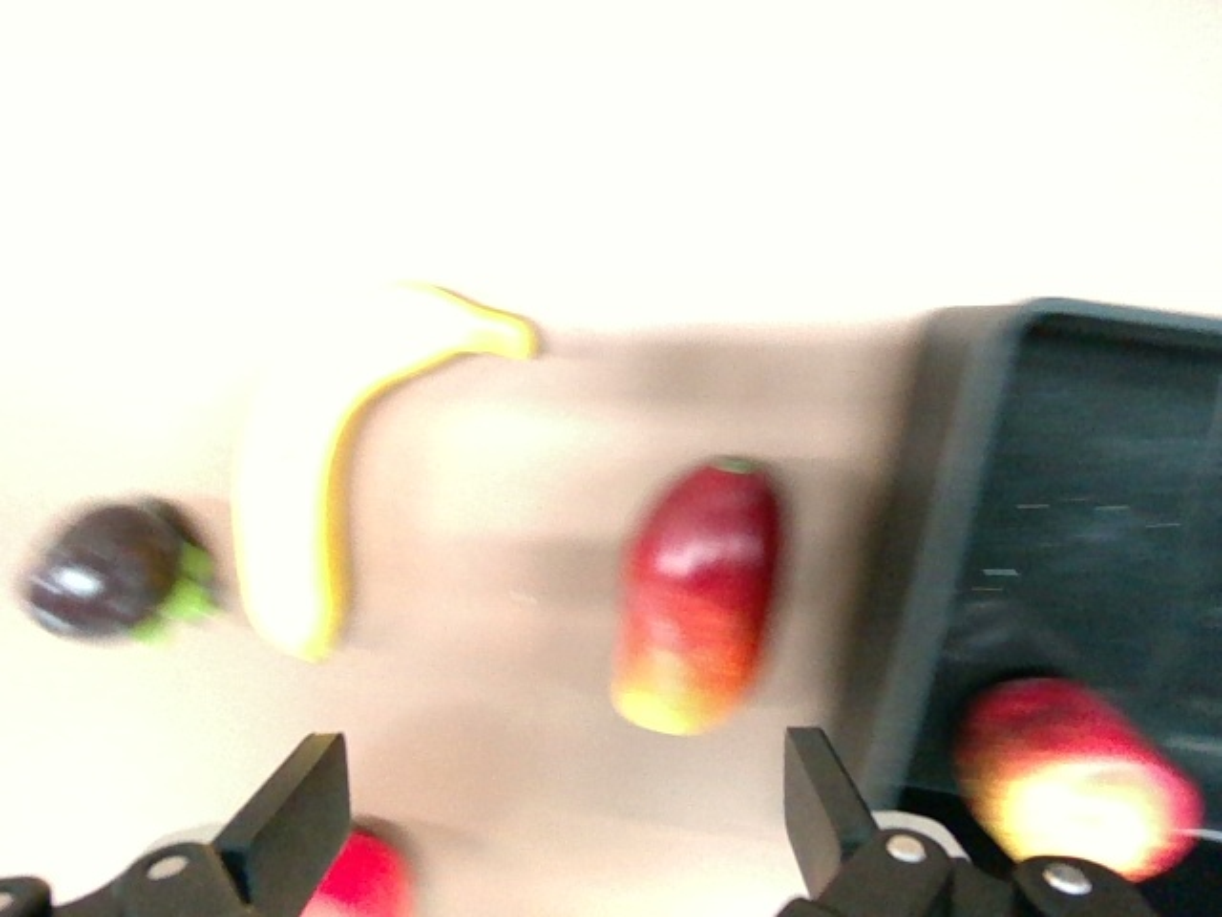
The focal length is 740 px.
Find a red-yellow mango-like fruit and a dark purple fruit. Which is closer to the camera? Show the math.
Red-yellow mango-like fruit: pixel (699, 595), depth ≈ 27.4 cm
Dark purple fruit: pixel (111, 570), depth ≈ 31.0 cm
Compare the depths: 27.4 < 31.0
Closer: red-yellow mango-like fruit
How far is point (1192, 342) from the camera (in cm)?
26.2
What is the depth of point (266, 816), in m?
0.117
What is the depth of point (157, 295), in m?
0.322
